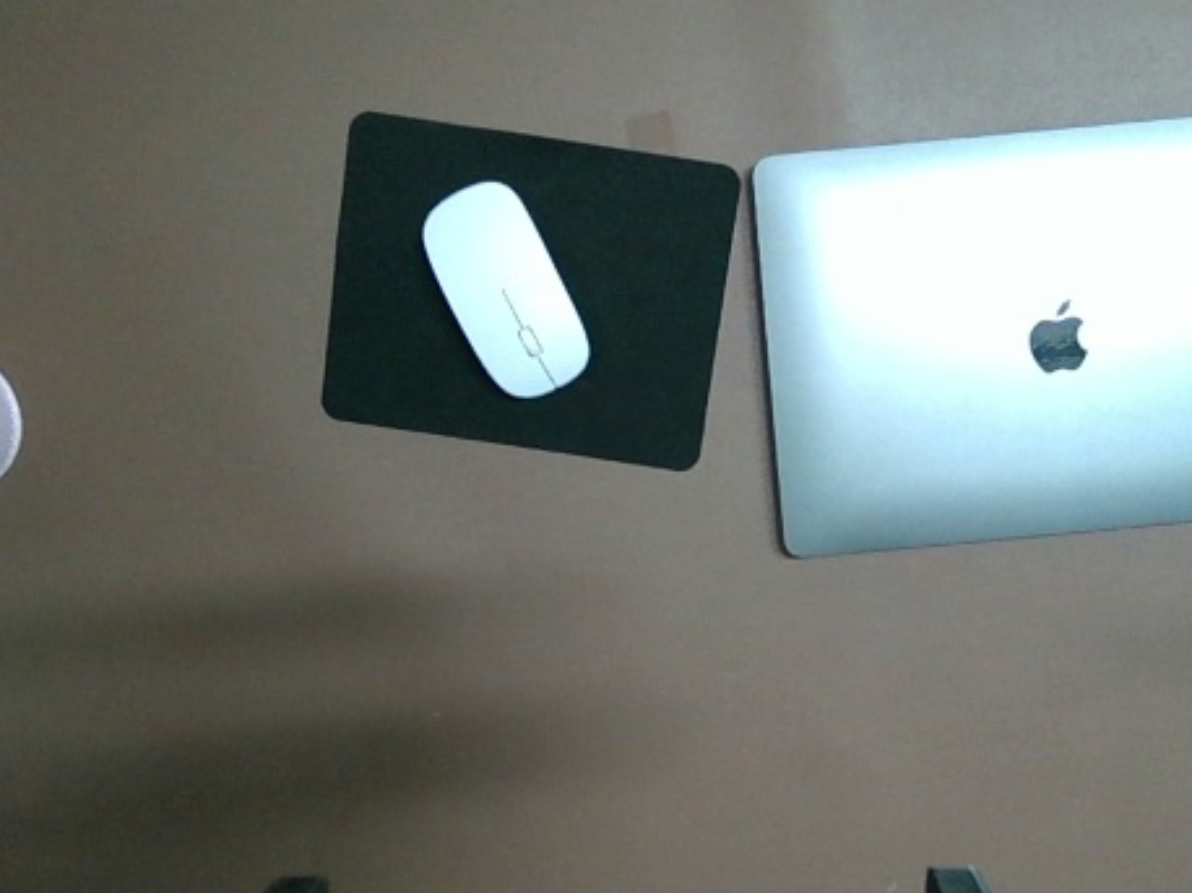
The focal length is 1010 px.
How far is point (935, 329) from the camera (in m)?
0.53
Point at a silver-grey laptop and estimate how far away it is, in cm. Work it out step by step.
Pixel: (1068, 331)
Endpoints: (1041, 134), (1077, 530)
Apparent size = √((1077 − 1041)² + (530 − 134)²) = 398 px
Actual size ≈ 20.9 cm
Distance from the camera = focal length × actual size / apparent size = 1010 × 20.9 / 398 = 53.0 cm
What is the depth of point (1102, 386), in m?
0.53
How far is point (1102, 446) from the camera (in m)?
0.54
